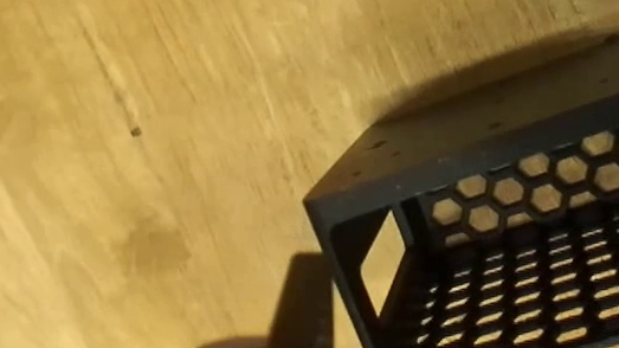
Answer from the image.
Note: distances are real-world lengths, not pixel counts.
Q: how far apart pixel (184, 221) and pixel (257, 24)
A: 11cm.
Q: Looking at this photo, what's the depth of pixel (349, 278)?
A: 29cm.
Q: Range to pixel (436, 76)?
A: 40cm.
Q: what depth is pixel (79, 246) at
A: 46cm.
